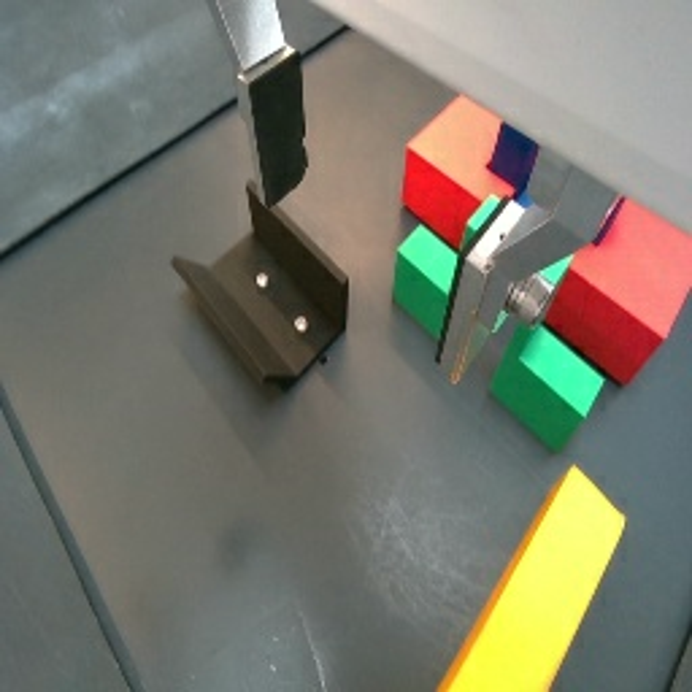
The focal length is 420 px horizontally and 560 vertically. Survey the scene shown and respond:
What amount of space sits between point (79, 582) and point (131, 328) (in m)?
0.157

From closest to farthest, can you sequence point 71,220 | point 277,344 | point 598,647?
point 598,647 → point 277,344 → point 71,220

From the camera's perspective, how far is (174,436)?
0.316 meters

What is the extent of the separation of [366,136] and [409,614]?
0.367m

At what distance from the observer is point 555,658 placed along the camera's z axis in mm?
222

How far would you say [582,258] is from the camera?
0.320 metres

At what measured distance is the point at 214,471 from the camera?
0.999 ft

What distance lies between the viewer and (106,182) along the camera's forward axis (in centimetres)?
43.4

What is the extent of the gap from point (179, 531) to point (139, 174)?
0.297m

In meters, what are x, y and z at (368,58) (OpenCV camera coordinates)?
(0.039, -0.278, 0.539)

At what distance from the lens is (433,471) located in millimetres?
305

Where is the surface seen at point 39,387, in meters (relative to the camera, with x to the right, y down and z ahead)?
(-0.239, 0.025, 0.333)

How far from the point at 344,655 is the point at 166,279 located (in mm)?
276

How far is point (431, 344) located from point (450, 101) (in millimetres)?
270

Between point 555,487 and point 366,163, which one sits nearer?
point 555,487

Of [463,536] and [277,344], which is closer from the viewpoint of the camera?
[463,536]

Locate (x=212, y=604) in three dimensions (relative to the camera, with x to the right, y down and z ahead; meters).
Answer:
(-0.080, 0.124, 0.267)

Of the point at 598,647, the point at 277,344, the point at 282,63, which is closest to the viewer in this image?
the point at 282,63

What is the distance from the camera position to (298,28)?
0.532 meters

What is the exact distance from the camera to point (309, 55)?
543 millimetres

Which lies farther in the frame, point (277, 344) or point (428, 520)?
point (277, 344)

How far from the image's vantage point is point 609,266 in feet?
1.040

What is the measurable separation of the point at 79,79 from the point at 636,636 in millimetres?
573
